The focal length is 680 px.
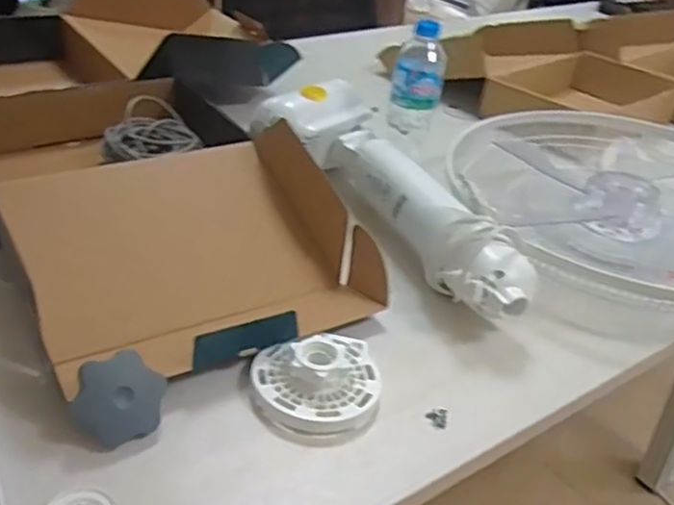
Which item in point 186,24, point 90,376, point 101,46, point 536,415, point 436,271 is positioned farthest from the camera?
point 186,24

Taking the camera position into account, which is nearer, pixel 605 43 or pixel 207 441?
pixel 207 441

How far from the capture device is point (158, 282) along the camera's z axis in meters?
0.807

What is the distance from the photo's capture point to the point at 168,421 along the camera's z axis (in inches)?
22.10

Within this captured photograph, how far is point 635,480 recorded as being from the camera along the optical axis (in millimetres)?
1621

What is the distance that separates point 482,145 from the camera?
102.4 centimetres

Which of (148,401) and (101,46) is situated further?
(101,46)

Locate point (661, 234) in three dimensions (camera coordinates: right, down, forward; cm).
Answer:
(41.0, -1.9, 90.9)

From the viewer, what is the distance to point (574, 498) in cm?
152.0

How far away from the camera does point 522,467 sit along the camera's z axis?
4.989 feet

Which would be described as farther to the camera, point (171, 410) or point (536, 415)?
point (536, 415)

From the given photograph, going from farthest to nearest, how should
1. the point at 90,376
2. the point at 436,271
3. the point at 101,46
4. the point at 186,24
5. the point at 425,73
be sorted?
the point at 186,24 > the point at 101,46 > the point at 425,73 > the point at 436,271 > the point at 90,376

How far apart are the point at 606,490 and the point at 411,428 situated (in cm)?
116.6

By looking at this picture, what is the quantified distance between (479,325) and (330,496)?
287 mm

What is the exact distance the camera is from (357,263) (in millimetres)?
765

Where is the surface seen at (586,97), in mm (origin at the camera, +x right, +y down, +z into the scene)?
(492, -302, 1428)

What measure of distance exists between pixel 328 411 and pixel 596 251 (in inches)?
17.61

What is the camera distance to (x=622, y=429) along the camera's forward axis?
1.618 m

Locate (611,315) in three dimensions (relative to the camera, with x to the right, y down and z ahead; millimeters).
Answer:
(304, 74, 782)

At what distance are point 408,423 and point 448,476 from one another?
0.188ft

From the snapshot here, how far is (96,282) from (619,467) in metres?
1.339

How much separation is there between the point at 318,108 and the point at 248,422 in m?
0.509

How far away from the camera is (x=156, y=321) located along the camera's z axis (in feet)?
2.576
